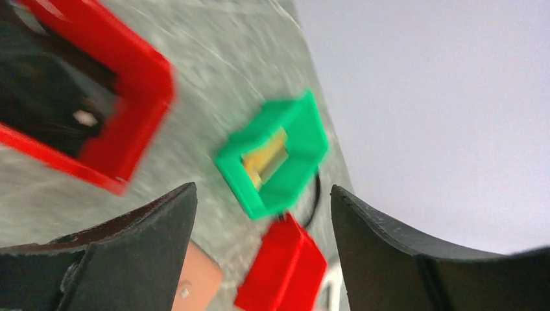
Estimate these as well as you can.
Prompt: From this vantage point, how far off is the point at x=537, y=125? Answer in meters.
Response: 0.447 meters

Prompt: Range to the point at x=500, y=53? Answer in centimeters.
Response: 41.2 centimeters

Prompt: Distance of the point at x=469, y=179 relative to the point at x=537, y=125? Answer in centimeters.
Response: 16.3 centimeters

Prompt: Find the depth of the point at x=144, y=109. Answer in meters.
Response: 0.277 meters

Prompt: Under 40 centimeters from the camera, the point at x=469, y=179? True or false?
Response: False

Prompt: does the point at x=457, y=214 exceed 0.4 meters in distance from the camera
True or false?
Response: True

